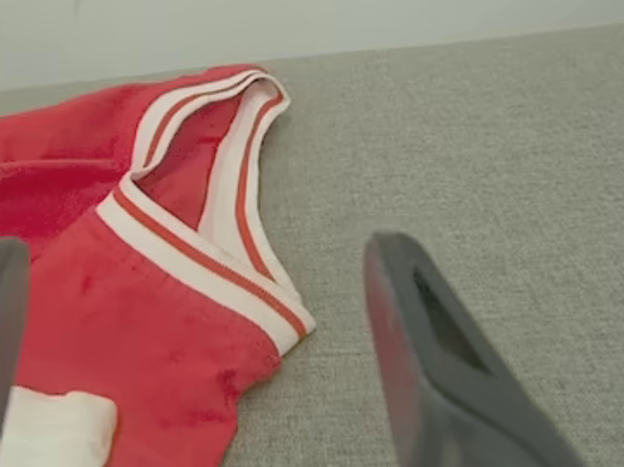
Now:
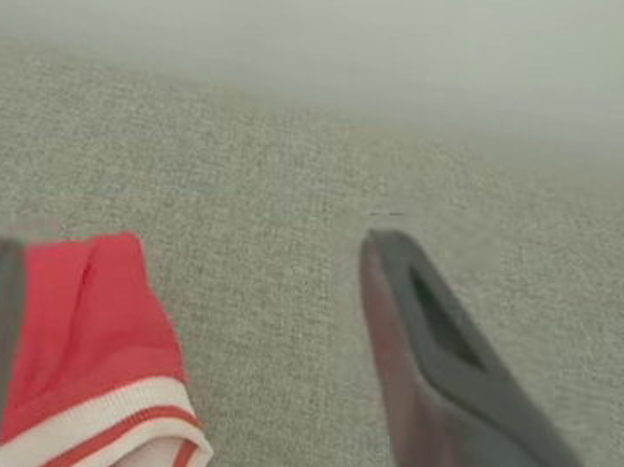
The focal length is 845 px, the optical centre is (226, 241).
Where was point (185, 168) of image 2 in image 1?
[277, 71]
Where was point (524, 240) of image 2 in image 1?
[497, 50]
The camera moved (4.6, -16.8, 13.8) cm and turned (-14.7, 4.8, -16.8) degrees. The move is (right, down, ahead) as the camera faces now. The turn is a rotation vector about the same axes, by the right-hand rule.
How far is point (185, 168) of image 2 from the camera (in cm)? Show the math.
Same point in image 1: (277, 71)
Lens distortion: small
With the camera's turn undone = (277, 71) rotated by (14.7, -4.8, 16.8) degrees = (293, -154)
Disparity in y = -154 − 168 = -322 px
Pixels from centre = -154 − 241 = -395 px
Depth = (focal length × move down − pixels from centre × move ahead) ÷ disparity = (845 × (-16.8) − (-395) × 13.8) ÷ (-322) = (-14196 − (-5451)) ÷ (-322) = -8745 ÷ (-322) = 27.2 cm
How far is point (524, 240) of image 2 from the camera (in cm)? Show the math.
Same point in image 1: (497, 50)
Lens distortion: small
With the camera's turn undone = (497, 50) rotated by (14.7, -4.8, 16.8) degrees = (519, -100)
Disparity in y = -100 − 240 = -340 px
Pixels from centre = -100 − 241 = -341 px
Depth = (focal length × move down − pixels from centre × move ahead) ÷ disparity = (845 × (-16.8) − (-341) × 13.8) ÷ (-340) = (-14196 − (-4705.8)) ÷ (-340) = -9490.2 ÷ (-340) = 27.9 cm
